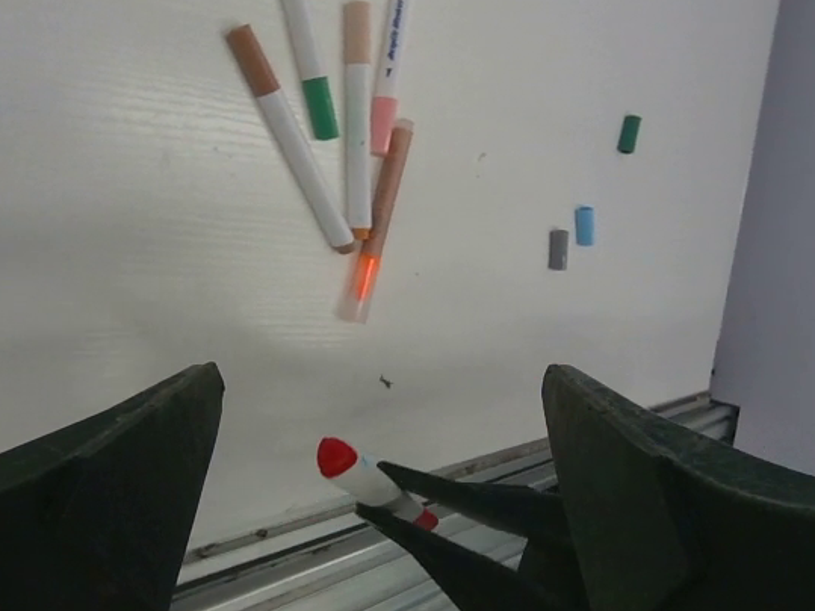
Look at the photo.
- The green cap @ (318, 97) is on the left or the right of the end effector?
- left
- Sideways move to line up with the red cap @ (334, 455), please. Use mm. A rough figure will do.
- 16 mm to the left
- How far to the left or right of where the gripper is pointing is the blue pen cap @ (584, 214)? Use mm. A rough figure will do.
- 149 mm to the right
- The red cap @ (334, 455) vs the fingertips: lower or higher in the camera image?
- lower
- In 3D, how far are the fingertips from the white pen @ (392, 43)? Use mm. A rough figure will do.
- 233 mm
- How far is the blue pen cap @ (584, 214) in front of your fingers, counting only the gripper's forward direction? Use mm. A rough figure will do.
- 273 mm
